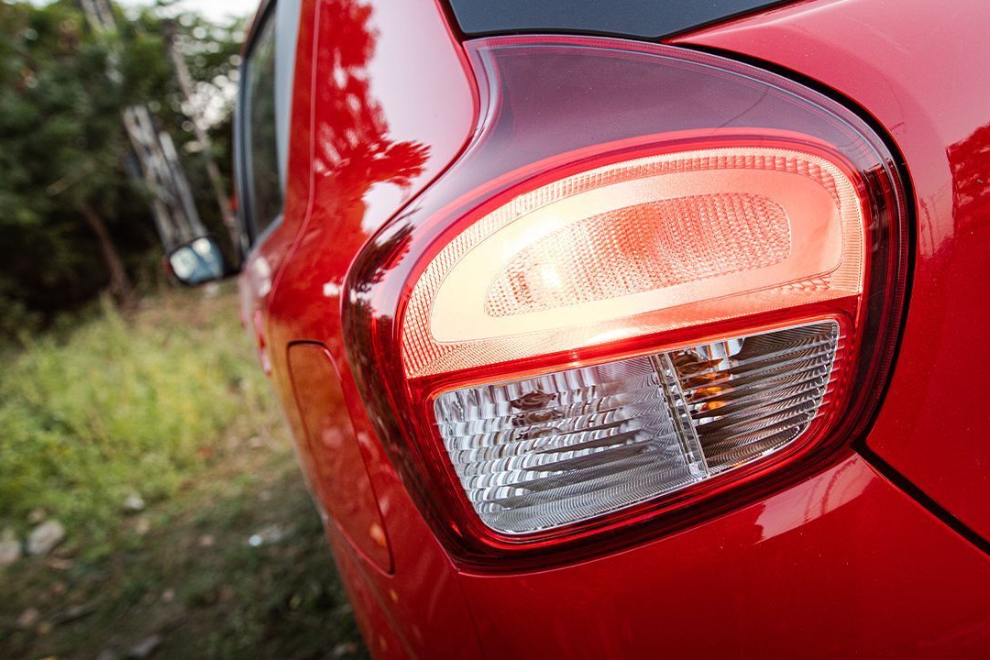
how far is it the red taillight housing near (x=630, y=296) to the clear reverse light lens near (x=631, y=426)
Answer: 8.2 centimetres
For my lab report, what is the width of the red taillight housing?
Answer: 33.5 centimetres
Report the longest visible dimension of the clear reverse light lens near (x=631, y=426).
Answer: 23.2 centimetres
